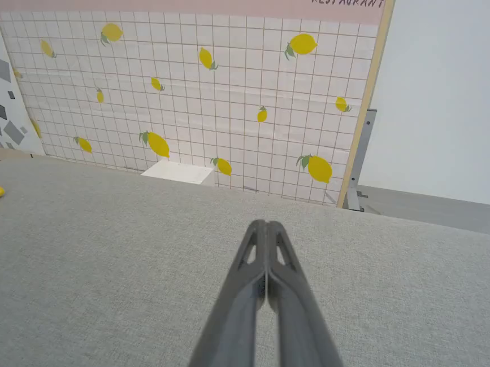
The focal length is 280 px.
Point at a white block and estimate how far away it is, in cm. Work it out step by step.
Pixel: (174, 171)
Opposite edges: (150, 167), (214, 177)
Apparent size = sqrt((214 - 150)**2 + (177 - 167)**2) = 65 px
Real size ~ 23.7 cm
Distance = focal length * real size / apparent size = 280 * 23.7 / 65 = 102.1 cm
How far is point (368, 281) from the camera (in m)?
0.305
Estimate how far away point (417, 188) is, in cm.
107.0
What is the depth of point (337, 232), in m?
0.386
